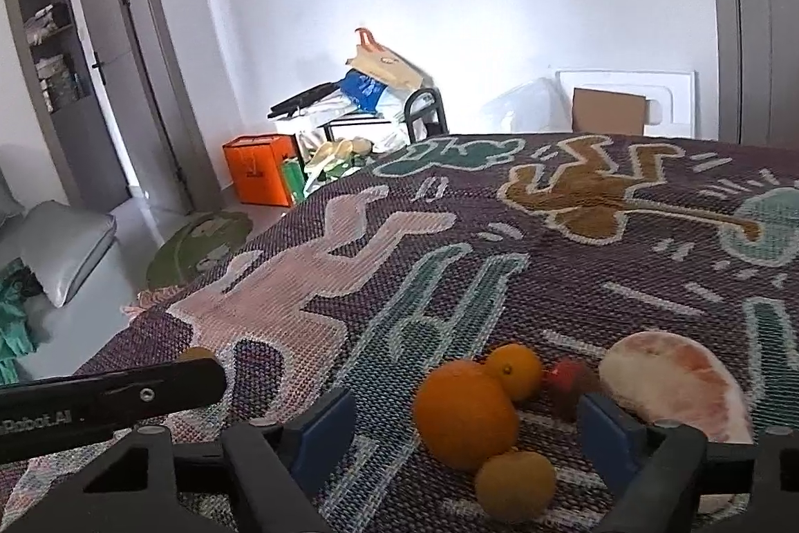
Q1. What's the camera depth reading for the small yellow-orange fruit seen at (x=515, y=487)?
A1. 16.0 cm

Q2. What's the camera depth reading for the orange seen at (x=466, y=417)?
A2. 17.5 cm

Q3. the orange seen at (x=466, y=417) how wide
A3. 3.5 cm

